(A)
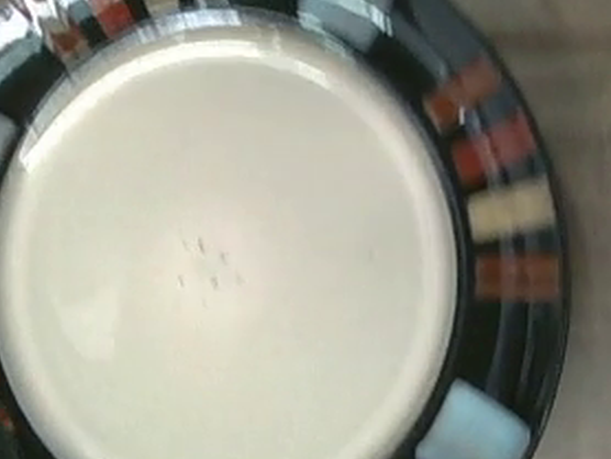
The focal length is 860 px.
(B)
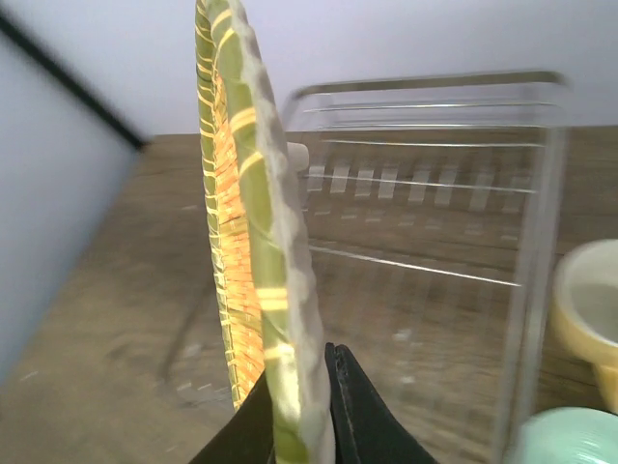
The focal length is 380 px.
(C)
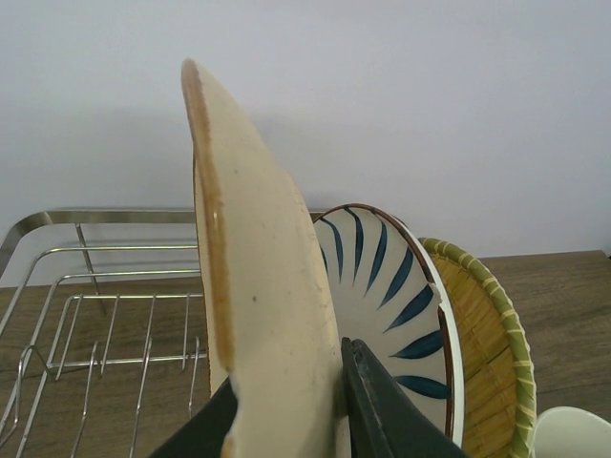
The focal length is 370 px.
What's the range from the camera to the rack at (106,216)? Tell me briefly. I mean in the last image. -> It's about 0.281 m away.
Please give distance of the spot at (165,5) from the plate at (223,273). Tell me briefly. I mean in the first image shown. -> Close to 0.088 m.
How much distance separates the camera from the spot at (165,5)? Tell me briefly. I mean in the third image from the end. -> Its depth is about 0.275 m.
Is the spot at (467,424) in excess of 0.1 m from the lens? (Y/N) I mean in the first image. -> Y.
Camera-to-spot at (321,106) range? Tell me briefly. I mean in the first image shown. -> The depth is 0.266 m.
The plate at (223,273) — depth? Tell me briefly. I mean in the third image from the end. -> About 0.277 m from the camera.
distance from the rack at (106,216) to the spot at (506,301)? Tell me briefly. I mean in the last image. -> Roughly 0.273 m.
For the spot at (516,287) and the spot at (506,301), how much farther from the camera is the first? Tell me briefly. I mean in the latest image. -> About 0.262 m.
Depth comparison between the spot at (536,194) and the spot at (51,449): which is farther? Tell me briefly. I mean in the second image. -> It would be the spot at (51,449).
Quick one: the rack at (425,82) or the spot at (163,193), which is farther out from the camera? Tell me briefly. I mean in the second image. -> The spot at (163,193) is further away.
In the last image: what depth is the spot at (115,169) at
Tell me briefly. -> Looks like 0.278 m.
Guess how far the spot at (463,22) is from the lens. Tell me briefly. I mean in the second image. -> I'd estimate 0.370 m.
